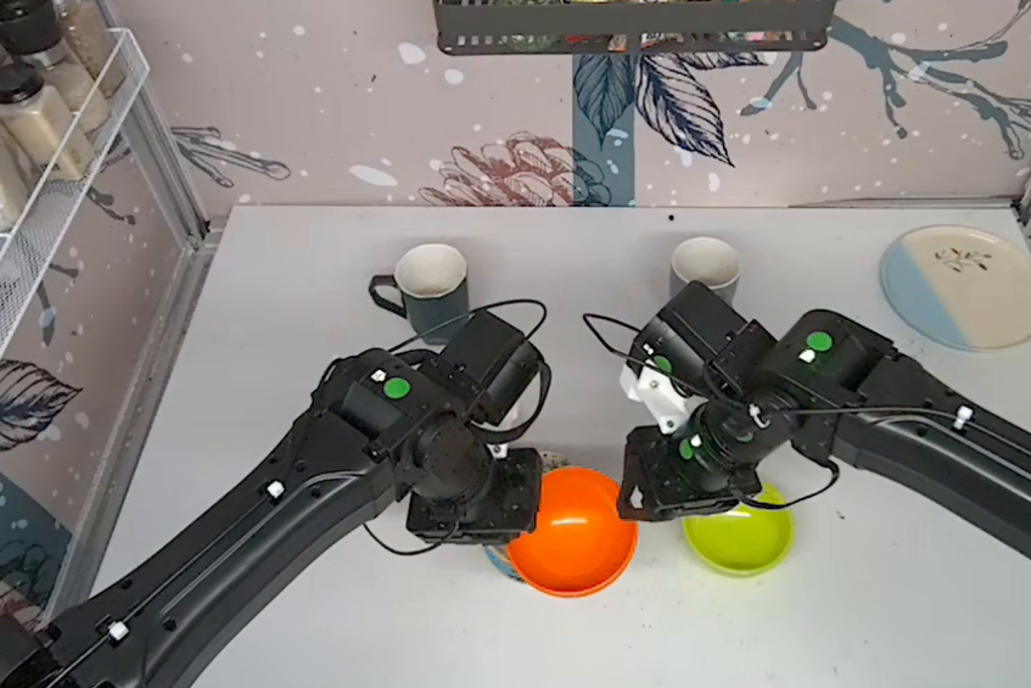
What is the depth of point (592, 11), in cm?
87.4
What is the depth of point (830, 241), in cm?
120.9
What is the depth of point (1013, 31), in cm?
109.6
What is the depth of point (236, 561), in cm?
45.3
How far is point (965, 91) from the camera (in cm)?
117.4
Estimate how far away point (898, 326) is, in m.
1.112
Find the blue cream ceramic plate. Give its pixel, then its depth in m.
(950, 285), 1.158 m
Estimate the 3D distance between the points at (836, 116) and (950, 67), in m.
0.149
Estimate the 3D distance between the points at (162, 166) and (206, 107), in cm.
11.1
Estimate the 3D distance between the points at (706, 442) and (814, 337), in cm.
12.8
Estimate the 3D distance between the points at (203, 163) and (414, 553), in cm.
77.7
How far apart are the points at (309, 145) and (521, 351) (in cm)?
69.4
